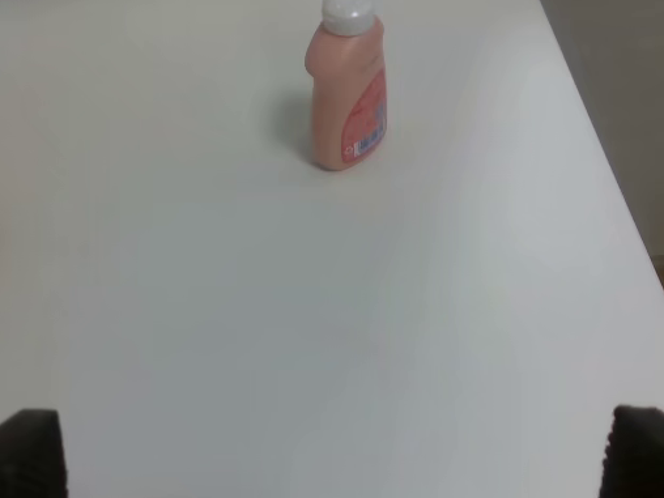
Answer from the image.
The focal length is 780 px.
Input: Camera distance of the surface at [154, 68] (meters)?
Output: around 0.567 meters
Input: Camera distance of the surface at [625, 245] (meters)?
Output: around 0.450 meters
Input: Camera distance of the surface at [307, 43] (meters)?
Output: around 0.580 meters
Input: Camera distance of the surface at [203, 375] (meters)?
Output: around 0.402 meters
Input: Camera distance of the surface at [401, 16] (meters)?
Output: around 0.596 meters
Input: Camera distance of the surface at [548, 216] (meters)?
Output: around 0.466 meters
